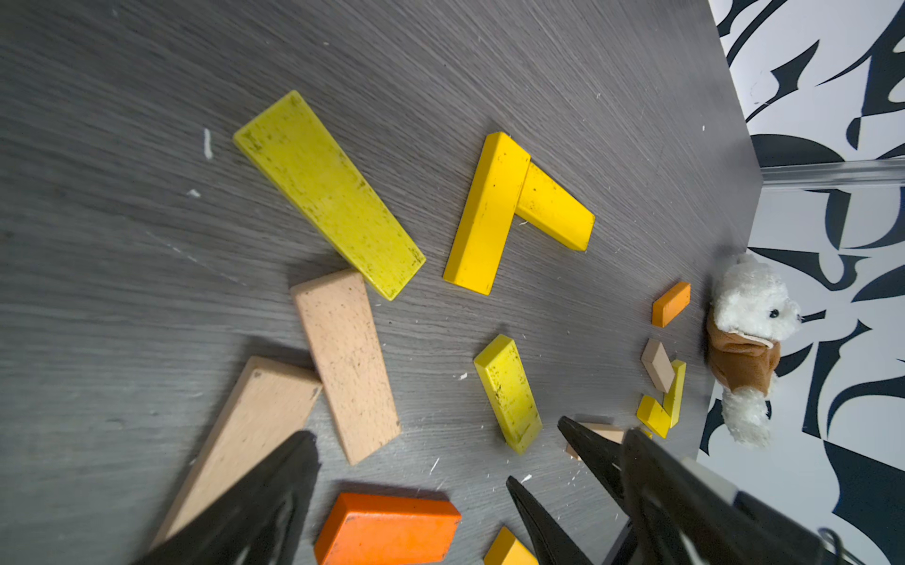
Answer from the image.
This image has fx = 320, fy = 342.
### I need to line up with the yellow L-pair. How far sideways? Answer in millimeters. Reply in plain English.
15 millimetres to the right.

### If you want to line up with the orange block, is it a left or a right move? Reply in plain English.
I'd say left.

### Is the yellow L-pair higher or lower than the gripper's aim point in the wrist camera, and by what distance? Answer in millimeters. Reply in plain English.
It's 31 millimetres up.

### Along the approach axis only, how far from the fingertips to the orange block? Answer in millimeters. Reply in plain English.
Approximately 34 millimetres.

### Camera frame question: should the TCP go up or down to point at the orange block? Reply in plain English.
That's a move down.

